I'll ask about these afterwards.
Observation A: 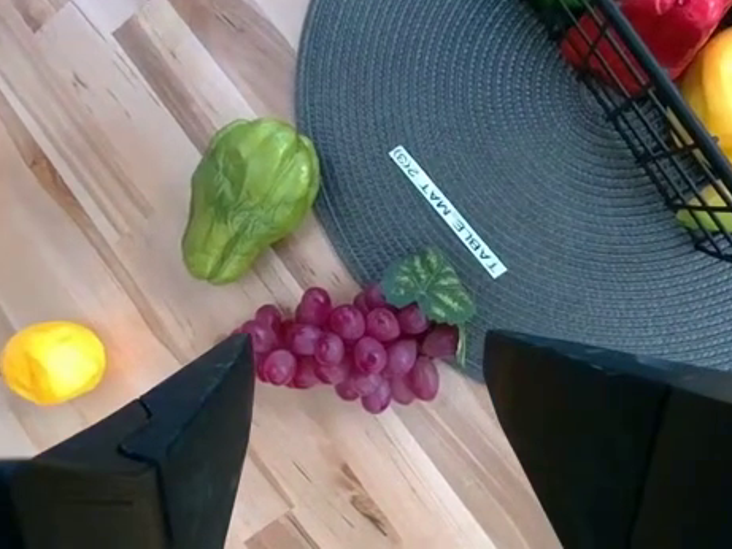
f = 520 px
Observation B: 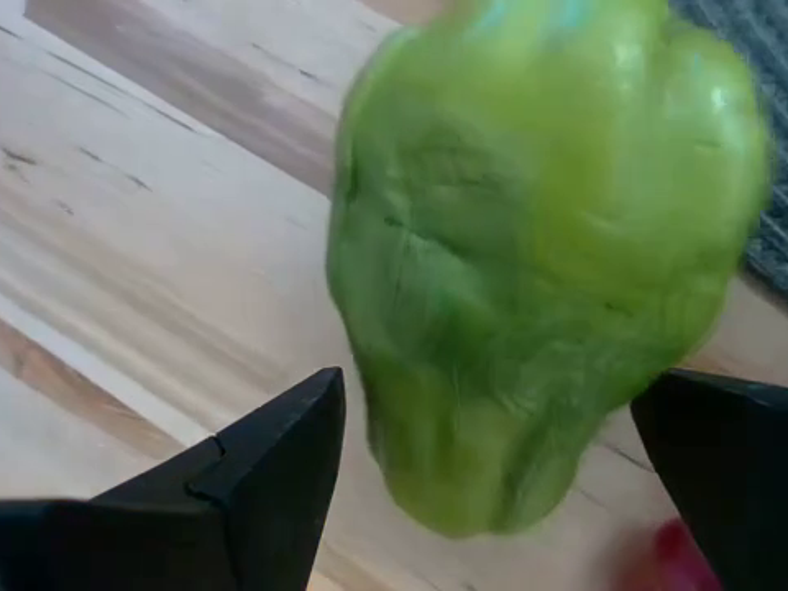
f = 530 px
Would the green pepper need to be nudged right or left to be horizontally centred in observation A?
right
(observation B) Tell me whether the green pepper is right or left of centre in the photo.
right
